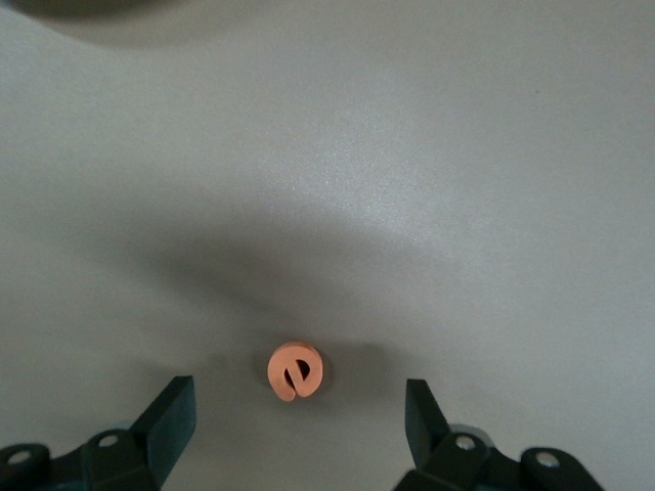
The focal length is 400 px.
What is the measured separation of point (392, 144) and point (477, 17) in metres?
0.071

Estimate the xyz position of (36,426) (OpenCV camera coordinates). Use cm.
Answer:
(-14.1, 8.6, 18.9)

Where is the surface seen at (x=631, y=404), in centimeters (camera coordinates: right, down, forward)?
(15.0, 7.8, 19.5)

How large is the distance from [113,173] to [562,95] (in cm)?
21.4

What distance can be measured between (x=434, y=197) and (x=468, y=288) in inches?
1.84

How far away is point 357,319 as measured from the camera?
190mm

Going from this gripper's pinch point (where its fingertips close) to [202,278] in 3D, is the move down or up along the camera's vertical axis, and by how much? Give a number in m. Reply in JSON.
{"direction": "up", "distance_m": 0.045}

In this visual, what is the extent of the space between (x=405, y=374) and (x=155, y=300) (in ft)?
0.411

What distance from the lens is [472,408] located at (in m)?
0.194

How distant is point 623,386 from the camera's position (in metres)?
0.195

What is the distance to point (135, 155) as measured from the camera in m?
0.182

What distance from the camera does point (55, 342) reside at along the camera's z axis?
0.187 m

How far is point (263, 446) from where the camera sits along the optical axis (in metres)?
0.192

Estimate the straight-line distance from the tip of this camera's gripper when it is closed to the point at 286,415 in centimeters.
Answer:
3.7

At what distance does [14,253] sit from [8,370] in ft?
0.185

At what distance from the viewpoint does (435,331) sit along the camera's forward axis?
19.1 cm

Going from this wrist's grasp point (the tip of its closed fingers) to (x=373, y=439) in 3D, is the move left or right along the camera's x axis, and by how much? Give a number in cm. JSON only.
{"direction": "right", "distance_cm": 3.2}

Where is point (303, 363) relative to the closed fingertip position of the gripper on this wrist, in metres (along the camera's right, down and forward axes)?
(-0.002, -0.005, 0.022)

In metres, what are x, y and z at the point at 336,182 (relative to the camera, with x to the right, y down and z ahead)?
(0.003, -0.030, 0.185)

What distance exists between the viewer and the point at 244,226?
7.30 inches

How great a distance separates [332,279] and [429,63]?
11.1 centimetres

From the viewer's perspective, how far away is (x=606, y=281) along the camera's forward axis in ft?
0.628
